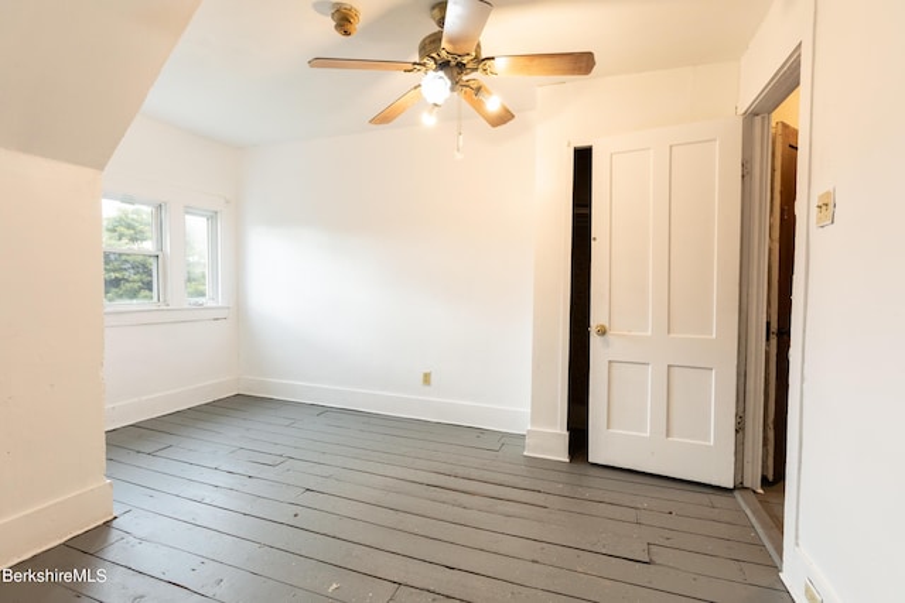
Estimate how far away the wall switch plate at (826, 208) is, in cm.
137.0
